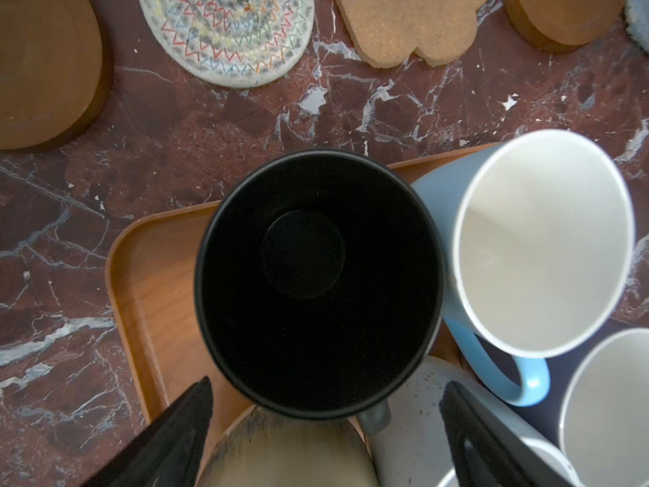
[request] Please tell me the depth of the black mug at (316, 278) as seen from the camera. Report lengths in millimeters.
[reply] 187 mm or so.
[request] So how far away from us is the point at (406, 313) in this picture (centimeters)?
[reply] The camera is 12 cm from the point at (406, 313).
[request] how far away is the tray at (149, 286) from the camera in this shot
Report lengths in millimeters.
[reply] It's about 179 mm away.
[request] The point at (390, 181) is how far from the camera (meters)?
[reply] I'd say 0.10 m.
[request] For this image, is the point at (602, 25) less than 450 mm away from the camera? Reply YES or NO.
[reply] YES.
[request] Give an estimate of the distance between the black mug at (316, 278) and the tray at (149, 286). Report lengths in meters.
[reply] 0.11 m or so.
